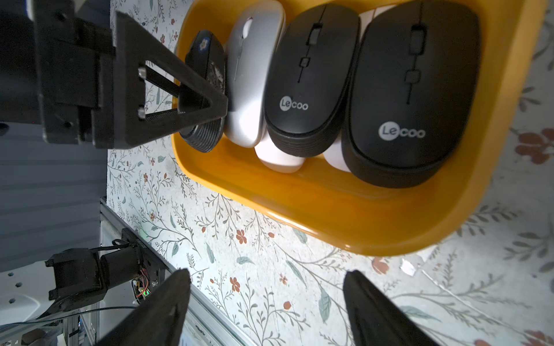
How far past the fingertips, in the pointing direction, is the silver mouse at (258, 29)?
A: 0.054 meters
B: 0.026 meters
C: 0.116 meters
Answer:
C
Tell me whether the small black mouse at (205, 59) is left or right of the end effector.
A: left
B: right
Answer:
A
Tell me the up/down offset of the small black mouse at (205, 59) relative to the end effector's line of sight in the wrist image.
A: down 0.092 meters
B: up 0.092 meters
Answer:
B
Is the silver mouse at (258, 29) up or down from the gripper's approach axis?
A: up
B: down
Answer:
A
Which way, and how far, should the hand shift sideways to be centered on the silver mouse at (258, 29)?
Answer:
left 0.009 meters
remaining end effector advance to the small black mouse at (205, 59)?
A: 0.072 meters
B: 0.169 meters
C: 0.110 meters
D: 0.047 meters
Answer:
C
